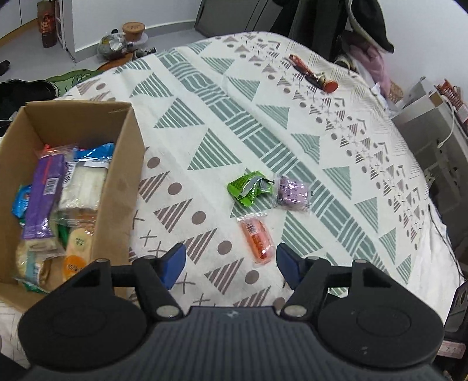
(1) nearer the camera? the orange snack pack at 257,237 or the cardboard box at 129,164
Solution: cardboard box
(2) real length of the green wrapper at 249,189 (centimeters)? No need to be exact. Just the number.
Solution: 5
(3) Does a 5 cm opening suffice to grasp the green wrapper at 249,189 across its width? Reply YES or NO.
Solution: YES.
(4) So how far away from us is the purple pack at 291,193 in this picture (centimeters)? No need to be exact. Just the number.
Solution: 29
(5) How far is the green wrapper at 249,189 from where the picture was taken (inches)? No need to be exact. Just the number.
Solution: 11
